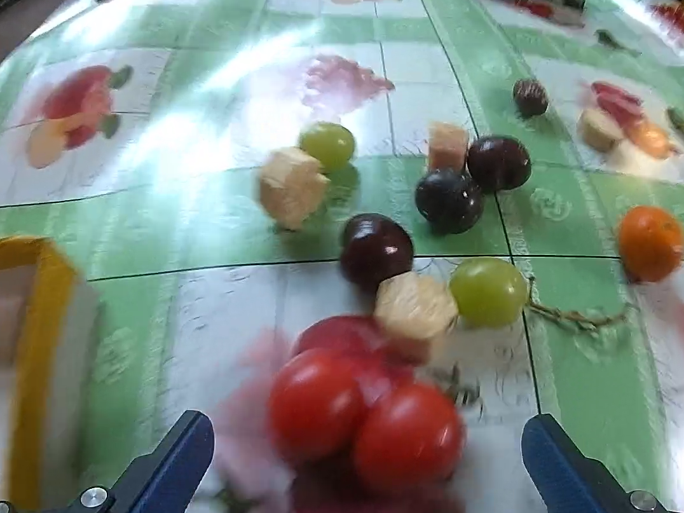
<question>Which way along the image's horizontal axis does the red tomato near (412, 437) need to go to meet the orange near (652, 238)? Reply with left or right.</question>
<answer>Right.</answer>
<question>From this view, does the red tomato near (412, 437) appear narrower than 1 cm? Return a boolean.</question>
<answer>False</answer>
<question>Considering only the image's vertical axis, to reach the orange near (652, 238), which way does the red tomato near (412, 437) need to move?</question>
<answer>Up.</answer>
